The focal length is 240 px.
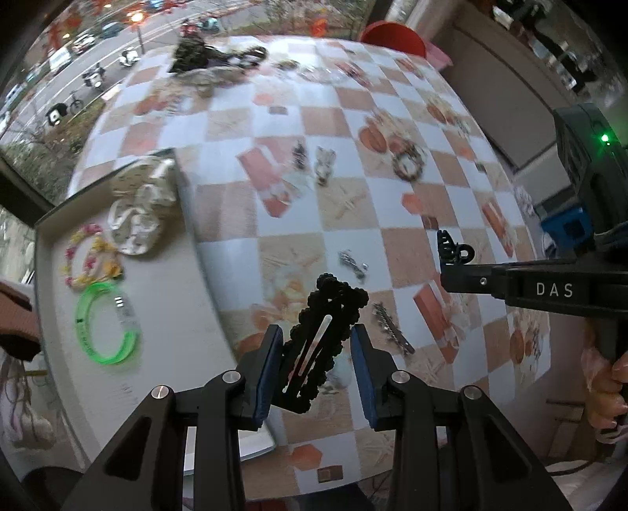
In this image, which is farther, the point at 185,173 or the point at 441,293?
the point at 441,293

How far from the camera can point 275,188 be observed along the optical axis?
24.4cm

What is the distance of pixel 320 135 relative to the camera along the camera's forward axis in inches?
10.86

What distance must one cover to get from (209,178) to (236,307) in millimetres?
142

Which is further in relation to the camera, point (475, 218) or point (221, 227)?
point (475, 218)

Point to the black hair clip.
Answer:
(322,332)

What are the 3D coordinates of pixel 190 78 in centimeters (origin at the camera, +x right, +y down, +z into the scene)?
(-19.9, -30.1, 25.5)

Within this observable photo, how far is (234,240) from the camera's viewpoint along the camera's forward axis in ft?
0.722

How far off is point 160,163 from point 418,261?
284mm

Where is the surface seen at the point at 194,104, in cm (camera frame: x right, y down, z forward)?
(-17.5, -23.4, 25.6)

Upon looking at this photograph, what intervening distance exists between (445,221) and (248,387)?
30.0 centimetres

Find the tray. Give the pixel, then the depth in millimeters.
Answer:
(165, 299), 187 millimeters

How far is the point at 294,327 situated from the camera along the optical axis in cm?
12.2

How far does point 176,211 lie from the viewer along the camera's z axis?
0.692 feet

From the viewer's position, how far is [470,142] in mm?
350

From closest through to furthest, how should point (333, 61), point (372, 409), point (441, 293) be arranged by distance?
point (372, 409)
point (441, 293)
point (333, 61)

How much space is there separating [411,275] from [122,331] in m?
0.300

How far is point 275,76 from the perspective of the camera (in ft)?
0.983

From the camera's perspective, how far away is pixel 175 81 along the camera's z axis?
0.856ft
